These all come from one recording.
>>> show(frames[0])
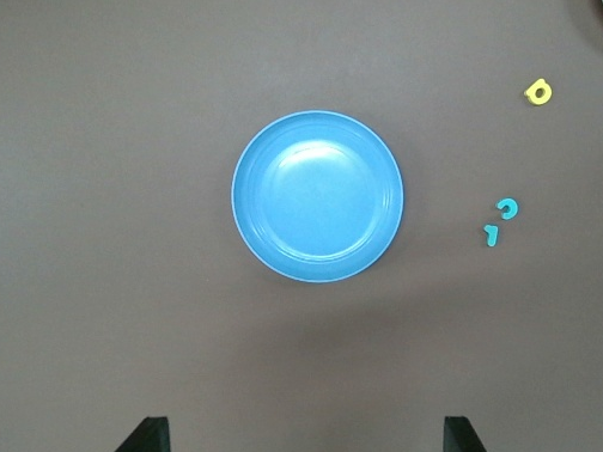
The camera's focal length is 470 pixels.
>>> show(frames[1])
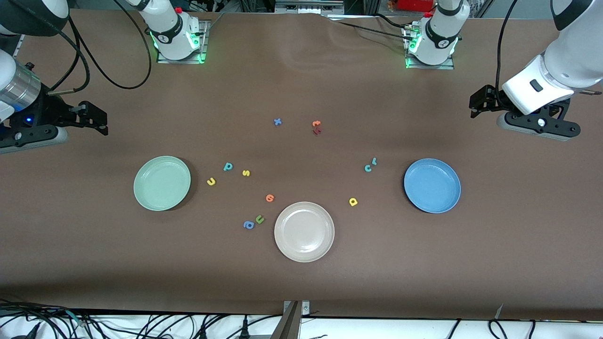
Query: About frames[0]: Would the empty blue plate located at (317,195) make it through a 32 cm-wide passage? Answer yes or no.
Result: yes
